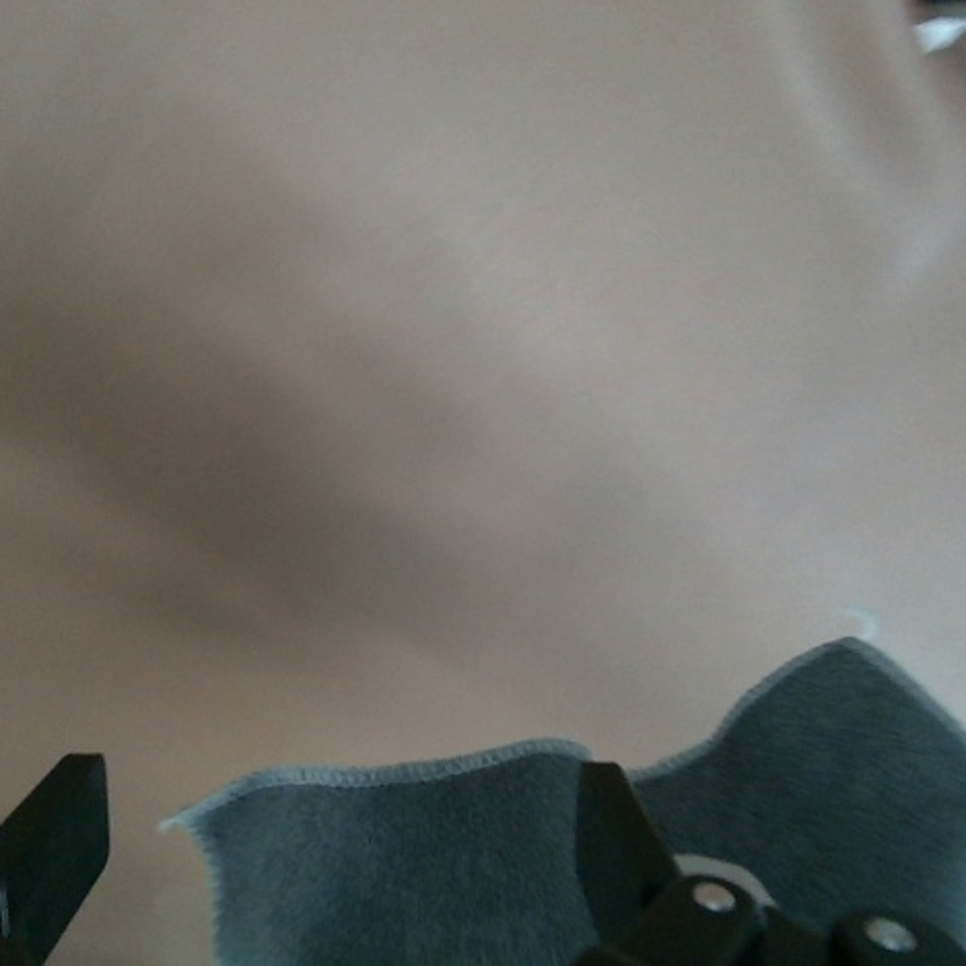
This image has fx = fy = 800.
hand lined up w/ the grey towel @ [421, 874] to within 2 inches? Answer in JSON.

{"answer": true}

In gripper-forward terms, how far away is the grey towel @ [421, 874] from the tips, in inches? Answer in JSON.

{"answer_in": 0.4}

